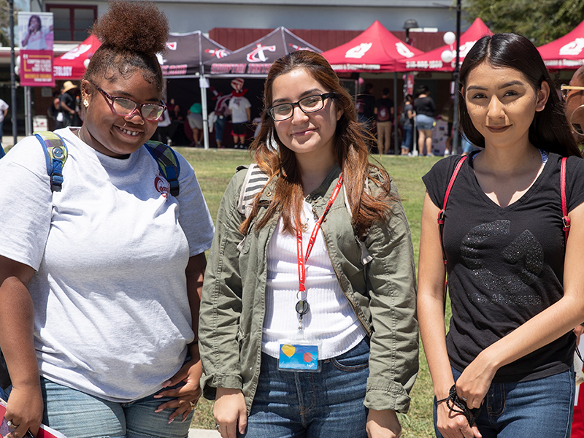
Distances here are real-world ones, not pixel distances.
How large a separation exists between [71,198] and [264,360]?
85 centimetres

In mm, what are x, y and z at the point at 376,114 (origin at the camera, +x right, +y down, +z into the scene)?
(2828, -3489, 20766)

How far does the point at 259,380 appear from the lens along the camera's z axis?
7.04ft

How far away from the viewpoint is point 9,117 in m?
30.5

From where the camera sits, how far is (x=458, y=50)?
58.0 ft

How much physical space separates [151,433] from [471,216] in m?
1.34

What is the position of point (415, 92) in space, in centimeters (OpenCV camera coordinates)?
(537, -553, 2702)

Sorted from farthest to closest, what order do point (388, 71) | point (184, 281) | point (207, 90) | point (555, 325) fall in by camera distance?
1. point (207, 90)
2. point (388, 71)
3. point (184, 281)
4. point (555, 325)

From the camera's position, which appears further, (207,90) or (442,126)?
(207,90)

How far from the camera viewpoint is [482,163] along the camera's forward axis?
217cm

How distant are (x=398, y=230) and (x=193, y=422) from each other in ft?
7.25

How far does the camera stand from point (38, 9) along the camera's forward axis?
110 feet

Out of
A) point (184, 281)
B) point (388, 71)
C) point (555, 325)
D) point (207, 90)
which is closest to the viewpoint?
point (555, 325)

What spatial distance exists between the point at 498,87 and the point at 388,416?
3.75ft

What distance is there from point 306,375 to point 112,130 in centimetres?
108

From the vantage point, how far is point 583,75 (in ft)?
9.71

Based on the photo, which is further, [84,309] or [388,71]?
[388,71]

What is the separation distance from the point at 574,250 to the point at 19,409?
179cm

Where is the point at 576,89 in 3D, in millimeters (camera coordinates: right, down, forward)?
(1337, -609, 2912)

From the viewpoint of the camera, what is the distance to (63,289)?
2031 millimetres

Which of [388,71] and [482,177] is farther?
[388,71]

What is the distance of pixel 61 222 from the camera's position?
2016 mm

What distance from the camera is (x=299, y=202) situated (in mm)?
2213
